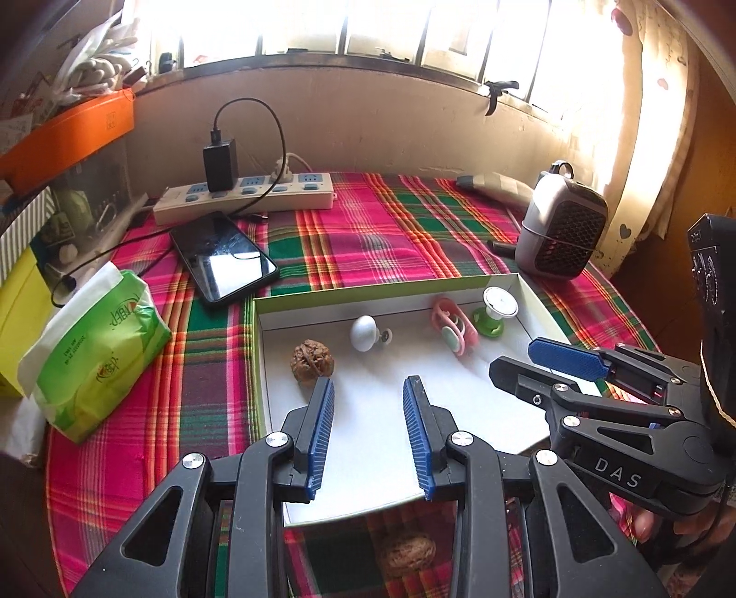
Given the charger at 221,165, is the black phone at 224,255 down or up from it in the picture?
A. up B. down
B. down
in this photo, which way does the charger at 221,165 have to slide to end up at the pink clip at 450,323: right or left?
A. right B. left
A. right
Is the charger at 221,165 positioned nearer to the camera than the white knob at 365,332, or farther away from it? Choose closer or farther.
A. farther B. closer
A. farther
